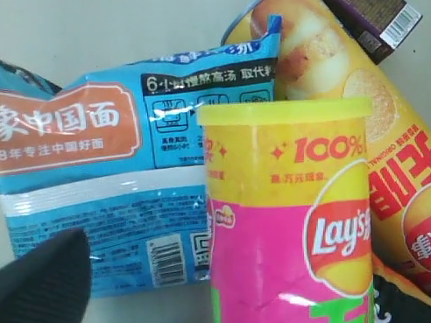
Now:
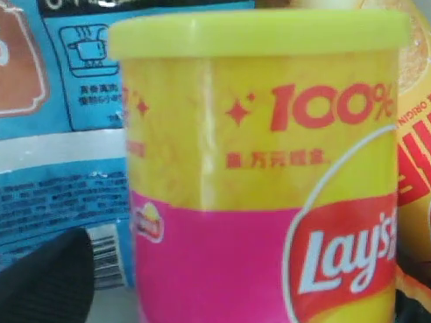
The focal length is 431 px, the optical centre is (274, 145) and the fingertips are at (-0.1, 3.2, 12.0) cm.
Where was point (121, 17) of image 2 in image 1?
[192, 94]
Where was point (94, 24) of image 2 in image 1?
[174, 99]
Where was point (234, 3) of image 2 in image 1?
[262, 83]
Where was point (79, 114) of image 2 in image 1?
[160, 157]
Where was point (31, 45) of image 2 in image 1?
[133, 113]
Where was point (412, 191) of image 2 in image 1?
[389, 208]
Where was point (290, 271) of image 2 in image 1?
[307, 241]
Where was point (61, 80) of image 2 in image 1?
[150, 135]
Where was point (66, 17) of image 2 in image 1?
[157, 95]
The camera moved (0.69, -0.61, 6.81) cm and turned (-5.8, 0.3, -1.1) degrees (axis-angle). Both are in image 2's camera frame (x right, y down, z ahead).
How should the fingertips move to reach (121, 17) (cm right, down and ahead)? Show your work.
Same point in image 1: (192, 94)
Lens distortion: small
Corrected for the turn = (192, 94) rotated by (5.8, -0.3, 1.1) degrees = (190, 47)
Disparity in x = 190 − 121 = 69 px
Pixels from centre = 190 − 274 = -84 px
Depth = (focal length × move right − pixels from centre × move ahead) ÷ disparity = (431 × 0.69 − (-84) × 6.81) ÷ 69 = (297.39 − (-572.04)) ÷ 69 = 869.43 ÷ 69 = 12.6 cm
Right of the camera = (x − centre x) × depth ÷ focal length = (121 − 274) × 12.6 ÷ 431 = -4.5 cm
Down from the camera = (y − centre y) × depth ÷ focal length = (17 − 145) × 12.6 ÷ 431 = -3.7 cm
From the fingertips = (right, down, depth) − fingertips = (-4.5, -3.7, 12.6) − (-0.1, 3.2, 12.0) = (-4.4, -6.9, 0.6) cm
Would closing now pinch that exact spot? no
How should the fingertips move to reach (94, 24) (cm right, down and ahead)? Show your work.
Same point in image 1: (174, 99)
Lens distortion: small
Corrected for the turn = (174, 99) rotated by (5.8, -0.3, 1.1) degrees = (171, 52)
Disparity in x = 171 − 94 = 77 px
Pixels from centre = 171 − 274 = -103 px
Depth = (focal length × move right − pixels from centre × move ahead) ÷ disparity = (431 × 0.69 − (-103) × 6.81) ÷ 77 = (297.39 − (-701.43)) ÷ 77 = 998.82 ÷ 77 = 13.0 cm
Right of the camera = (x − centre x) × depth ÷ focal length = (94 − 274) × 13.0 ÷ 431 = -5.4 cm
Down from the camera = (y − centre y) × depth ÷ focal length = (24 − 145) × 13.0 ÷ 431 = -3.6 cm
From the fingertips = (right, down, depth) − fingertips = (-5.4, -3.6, 13.0) − (-0.1, 3.2, 12.0) = (-5.3, -6.8, 1.0) cm
Would closing now pinch that exact spot? no
